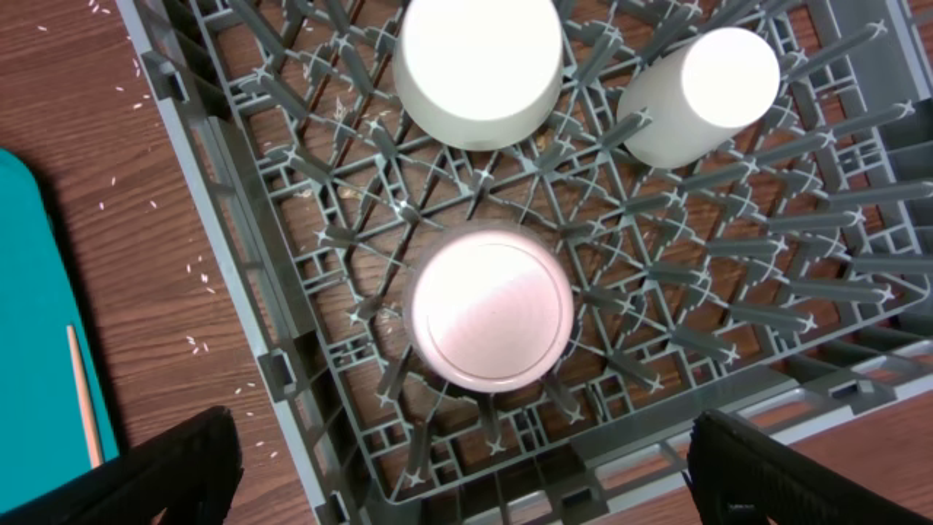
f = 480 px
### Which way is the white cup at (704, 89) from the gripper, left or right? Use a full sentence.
Aligning the TCP with the white cup at (704, 89) requires a shift to the right.

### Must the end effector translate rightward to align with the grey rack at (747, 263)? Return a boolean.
true

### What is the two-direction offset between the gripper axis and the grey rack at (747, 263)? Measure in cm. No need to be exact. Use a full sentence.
The sideways and vertical offset from the gripper's axis to the grey rack at (747, 263) is 22 cm to the right and 9 cm down.

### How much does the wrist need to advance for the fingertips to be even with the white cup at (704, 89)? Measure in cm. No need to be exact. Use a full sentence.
Depth-wise, along the approach, the white cup at (704, 89) lies in front of the fingers by 21 cm.

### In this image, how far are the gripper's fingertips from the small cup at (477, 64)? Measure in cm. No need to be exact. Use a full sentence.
From the end effector fingertips to the small cup at (477, 64) it is 24 cm.

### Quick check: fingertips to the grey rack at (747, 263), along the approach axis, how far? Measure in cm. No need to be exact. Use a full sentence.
In the pointing direction, the distance still to close between the jaws and the grey rack at (747, 263) is 27 cm.

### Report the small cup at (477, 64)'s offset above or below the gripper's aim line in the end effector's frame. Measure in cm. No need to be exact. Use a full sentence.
The TCP, moving up or down in the end effector's frame to center on the small cup at (477, 64), needs to go 6 cm up.

